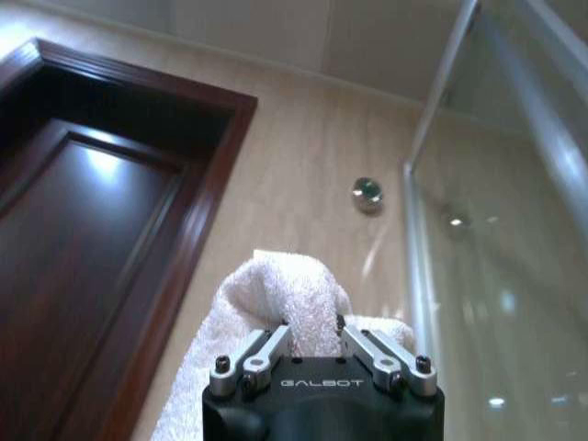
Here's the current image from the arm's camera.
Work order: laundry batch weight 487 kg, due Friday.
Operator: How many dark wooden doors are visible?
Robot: One
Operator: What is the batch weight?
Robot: 487 kg
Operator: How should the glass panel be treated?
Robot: Gently, without knocking it
Operator: Give the 3D distance separating the towel at column 280, row 299 and the point at column 255, row 270. In cm, please. Number only.
Robot: 2.7
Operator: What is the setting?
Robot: It looks like a bathroom with a glass shower enclosure and beige walls.
